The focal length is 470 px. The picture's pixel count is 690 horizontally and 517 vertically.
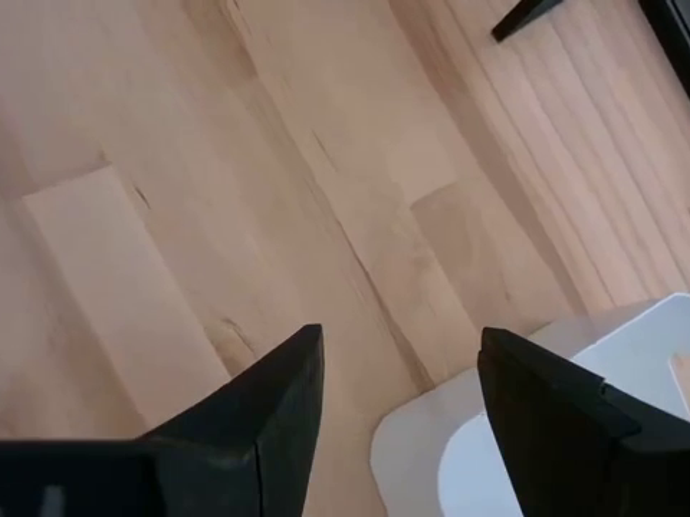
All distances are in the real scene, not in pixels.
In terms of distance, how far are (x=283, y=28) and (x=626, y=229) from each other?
0.966 feet

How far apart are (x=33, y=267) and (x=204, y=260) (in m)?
0.072

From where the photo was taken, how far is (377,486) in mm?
246

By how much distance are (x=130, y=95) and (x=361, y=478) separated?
231mm

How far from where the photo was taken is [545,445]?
7.5 centimetres

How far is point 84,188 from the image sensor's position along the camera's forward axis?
224 mm

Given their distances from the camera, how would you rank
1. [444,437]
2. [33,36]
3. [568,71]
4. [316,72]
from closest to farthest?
1. [444,437]
2. [33,36]
3. [316,72]
4. [568,71]

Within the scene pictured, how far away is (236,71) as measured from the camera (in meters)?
0.265

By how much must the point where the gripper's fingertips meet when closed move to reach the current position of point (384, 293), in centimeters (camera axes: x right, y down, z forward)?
(0.8, 0.1, 16.2)

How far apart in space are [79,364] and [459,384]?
18.7 cm

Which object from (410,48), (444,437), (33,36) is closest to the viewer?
(444,437)

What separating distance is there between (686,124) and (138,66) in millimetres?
460

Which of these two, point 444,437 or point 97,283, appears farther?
point 97,283

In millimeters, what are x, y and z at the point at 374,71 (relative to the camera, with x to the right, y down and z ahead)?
(19, -120, 299)

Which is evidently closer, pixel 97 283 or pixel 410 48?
pixel 97 283

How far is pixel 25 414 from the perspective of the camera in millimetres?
199

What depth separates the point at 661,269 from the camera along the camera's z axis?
14.47 inches

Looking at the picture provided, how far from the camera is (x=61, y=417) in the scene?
0.203 m

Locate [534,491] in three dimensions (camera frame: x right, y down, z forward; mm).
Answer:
(33, 41, 80)

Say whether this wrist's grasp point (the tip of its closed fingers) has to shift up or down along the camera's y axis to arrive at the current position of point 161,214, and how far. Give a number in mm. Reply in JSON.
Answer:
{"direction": "up", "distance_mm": 41}

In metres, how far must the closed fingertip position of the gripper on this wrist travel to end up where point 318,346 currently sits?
0.025

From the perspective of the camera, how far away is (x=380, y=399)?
0.843 feet

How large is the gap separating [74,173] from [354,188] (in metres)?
0.143

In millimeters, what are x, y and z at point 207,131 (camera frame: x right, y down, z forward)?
(-72, -67, 251)

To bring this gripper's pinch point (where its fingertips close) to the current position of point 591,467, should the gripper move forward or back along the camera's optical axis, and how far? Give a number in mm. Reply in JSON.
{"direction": "back", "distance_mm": 45}

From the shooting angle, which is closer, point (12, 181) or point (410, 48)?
point (12, 181)

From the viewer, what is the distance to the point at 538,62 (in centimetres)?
36.0
